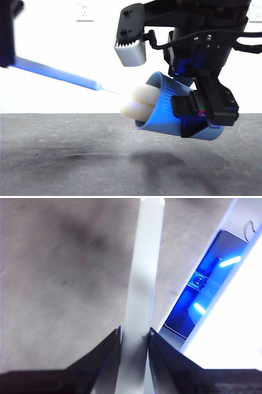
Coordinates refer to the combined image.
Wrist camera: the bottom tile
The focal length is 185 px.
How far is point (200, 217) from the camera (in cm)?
24.5
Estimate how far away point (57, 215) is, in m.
0.259
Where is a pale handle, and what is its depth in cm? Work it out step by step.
Position in the image: (143, 280)
Opposite edges: (127, 294), (154, 297)
Apparent size = √((154 − 127)² + (297 − 294)²) = 27 px
Physical size ≈ 1.7 cm
Distance = focal length × physical size ÷ apparent size = 185 × 1.7 ÷ 27 = 11.6 cm
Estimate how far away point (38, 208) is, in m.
0.260
